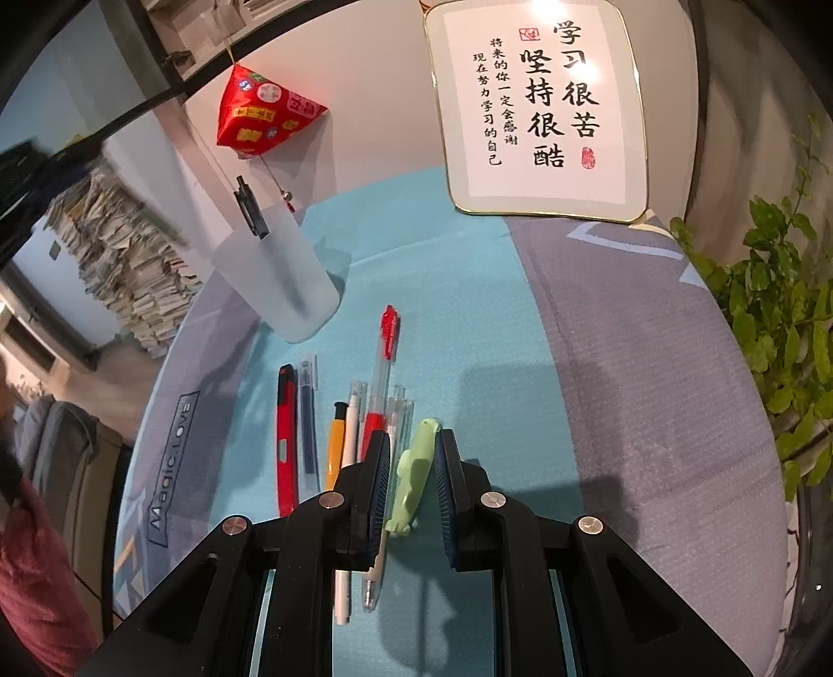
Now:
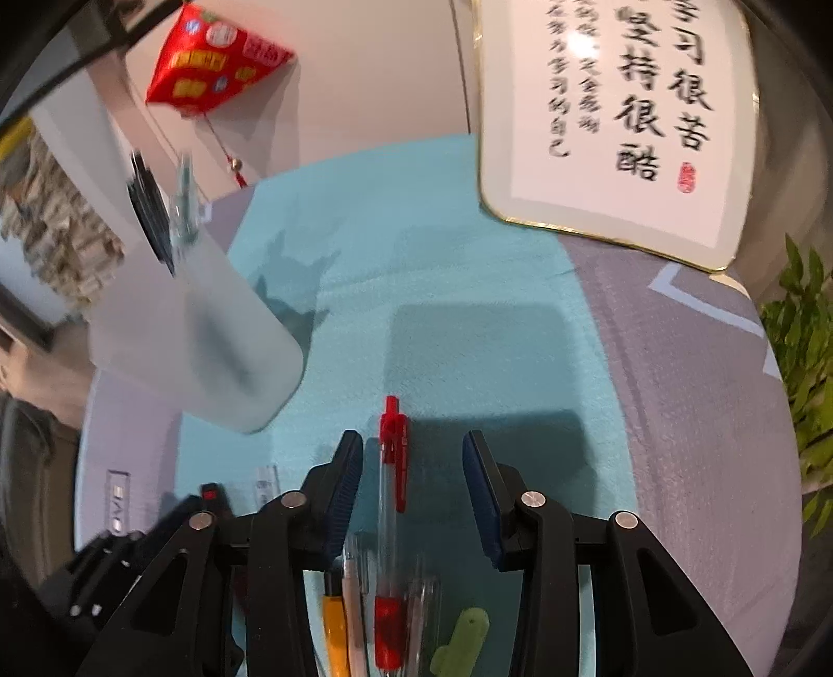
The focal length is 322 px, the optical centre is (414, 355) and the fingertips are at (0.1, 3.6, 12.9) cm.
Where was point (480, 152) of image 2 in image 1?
[447, 170]
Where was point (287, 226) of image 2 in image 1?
[327, 232]
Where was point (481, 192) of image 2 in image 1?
[452, 197]
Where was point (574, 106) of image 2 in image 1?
[500, 130]
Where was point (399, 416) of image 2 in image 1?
[392, 311]
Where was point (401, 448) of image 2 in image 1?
[391, 326]
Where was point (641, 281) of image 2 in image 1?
[562, 234]
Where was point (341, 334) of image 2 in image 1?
[363, 281]
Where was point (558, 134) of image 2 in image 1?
[493, 151]
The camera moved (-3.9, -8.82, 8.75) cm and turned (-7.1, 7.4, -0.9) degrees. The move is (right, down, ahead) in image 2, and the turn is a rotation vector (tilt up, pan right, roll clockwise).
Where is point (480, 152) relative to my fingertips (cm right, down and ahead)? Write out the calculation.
Same point in image 1: (447, 170)
Lens distortion: large, but it mostly cancels out here
Corrected for the turn = (447, 170) rotated by (7.1, -7.4, 0.9) degrees = (410, 114)
Shift in x = 410 - 480 = -70 px
Pixels from centre = 410 - 414 = -4 px
Depth = (focal length · move right - pixels from centre · move ahead) / shift = (322 · (-3.9) - (-4) · 8.75) / (-70) = (-1255.8 - (-35)) / (-70) = -1220.8 / (-70) = 17.4 cm
Right of the camera ≈ 4.3 cm
Down from the camera ≈ -13.1 cm
From the fingertips = (right, down, depth) - fingertips = (4.3, -13.1, 17.4) - (0.1, 3.6, 12.9) = (4.2, -16.7, 4.5) cm
Would closing now pinch that exact spot? no
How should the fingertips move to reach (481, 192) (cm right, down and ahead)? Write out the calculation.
Same point in image 1: (452, 197)
Lens distortion: large, but it mostly cancels out here
Corrected for the turn = (452, 197) rotated by (7.1, -7.4, 0.9) degrees = (414, 146)
Shift in x = 414 - 481 = -67 px
Pixels from centre = 414 - 414 = 0 px
Depth = (focal length · move right - pixels from centre · move ahead) / shift = (322 · (-3.9) - 0 · 8.75) / (-67) = (-1255.8 - 0) / (-67) = -1255.8 / (-67) = 18.7 cm
Right of the camera ≈ 4.4 cm
Down from the camera ≈ -10.6 cm
From the fingertips = (right, down, depth) - fingertips = (4.4, -10.6, 18.7) - (0.1, 3.6, 12.9) = (4.3, -14.2, 5.8) cm
Would closing now pinch that exact spot? no
